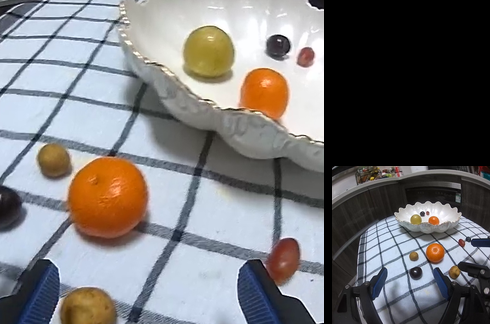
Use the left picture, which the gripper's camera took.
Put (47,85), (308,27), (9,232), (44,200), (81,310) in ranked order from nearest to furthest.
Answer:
(81,310)
(9,232)
(44,200)
(47,85)
(308,27)

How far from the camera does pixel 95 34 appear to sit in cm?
36.5

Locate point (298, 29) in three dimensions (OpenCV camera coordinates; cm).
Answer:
(16.4, -15.9, 35.9)

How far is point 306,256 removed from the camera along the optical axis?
0.195 meters

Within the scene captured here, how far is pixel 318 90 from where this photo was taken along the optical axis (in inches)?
12.63

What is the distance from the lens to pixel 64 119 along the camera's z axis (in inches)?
10.27

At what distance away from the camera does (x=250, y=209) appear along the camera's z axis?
21.8cm

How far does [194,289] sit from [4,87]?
0.787 ft

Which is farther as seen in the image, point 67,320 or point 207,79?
point 207,79

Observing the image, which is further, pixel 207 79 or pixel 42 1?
pixel 42 1

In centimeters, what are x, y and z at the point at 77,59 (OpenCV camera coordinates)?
(-8.5, -10.4, 32.5)

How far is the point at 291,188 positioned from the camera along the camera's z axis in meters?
0.234

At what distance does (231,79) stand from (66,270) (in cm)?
22.8

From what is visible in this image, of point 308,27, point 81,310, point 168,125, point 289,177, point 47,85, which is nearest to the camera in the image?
point 81,310

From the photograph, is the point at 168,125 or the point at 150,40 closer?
the point at 168,125

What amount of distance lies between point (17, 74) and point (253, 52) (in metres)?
0.251

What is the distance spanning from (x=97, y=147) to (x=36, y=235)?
0.269 feet

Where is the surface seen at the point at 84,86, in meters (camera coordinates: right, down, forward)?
(-0.069, -0.068, 0.294)

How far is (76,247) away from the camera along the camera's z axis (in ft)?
0.612

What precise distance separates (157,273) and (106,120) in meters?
0.133

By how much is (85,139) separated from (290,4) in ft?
0.978

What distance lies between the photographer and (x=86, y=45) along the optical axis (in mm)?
344

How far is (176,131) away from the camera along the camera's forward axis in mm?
264
